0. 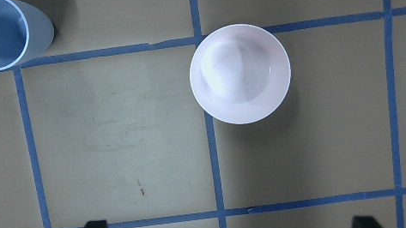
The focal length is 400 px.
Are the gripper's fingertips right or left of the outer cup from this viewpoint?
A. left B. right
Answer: B
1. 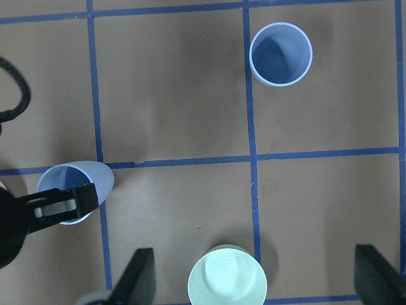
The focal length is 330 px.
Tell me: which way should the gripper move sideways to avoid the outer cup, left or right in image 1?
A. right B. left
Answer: B
